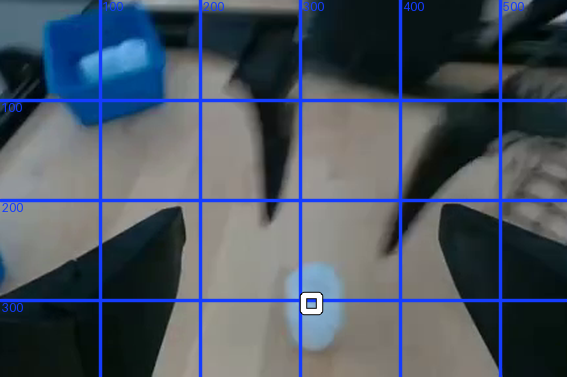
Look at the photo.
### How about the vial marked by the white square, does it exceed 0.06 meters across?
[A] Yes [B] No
[B]

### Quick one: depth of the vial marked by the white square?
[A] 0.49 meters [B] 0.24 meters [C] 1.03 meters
[B]

